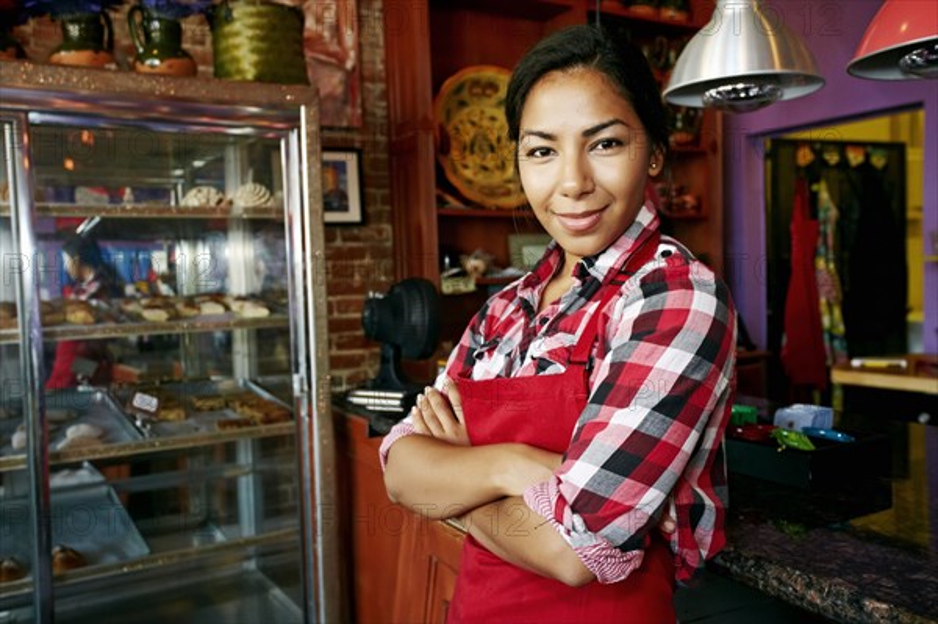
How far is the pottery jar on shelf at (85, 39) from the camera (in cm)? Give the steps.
Edges: (49, 57), (114, 57)
Physical size ≈ 21.2 cm
Size in pixels = 114 − 49 = 65 px
Focal length ≈ 790 px
Depth = focal length × physical size ÷ size in pixels = 790 × 21.2 ÷ 65 = 257.7 cm
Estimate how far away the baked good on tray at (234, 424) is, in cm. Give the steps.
Edges: (215, 425), (256, 422)
Physical size ≈ 14.3 cm
Size in pixels = √((256 − 215)² + (425 − 422)²) = 41 px
Depth = focal length × physical size ÷ size in pixels = 790 × 14.3 ÷ 41 = 275.5 cm
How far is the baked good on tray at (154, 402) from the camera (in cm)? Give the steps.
Edges: (128, 403), (188, 413)
Physical size ≈ 21.5 cm
Size in pixels = √((188 − 128)² + (413 − 403)²) = 61 px
Depth = focal length × physical size ÷ size in pixels = 790 × 21.5 ÷ 61 = 278.4 cm
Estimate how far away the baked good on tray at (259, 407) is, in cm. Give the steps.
Edges: (230, 396), (289, 420)
Physical size ≈ 23.0 cm
Size in pixels = √((289 − 230)² + (420 − 396)²) = 64 px
Depth = focal length × physical size ÷ size in pixels = 790 × 23.0 ÷ 64 = 283.9 cm
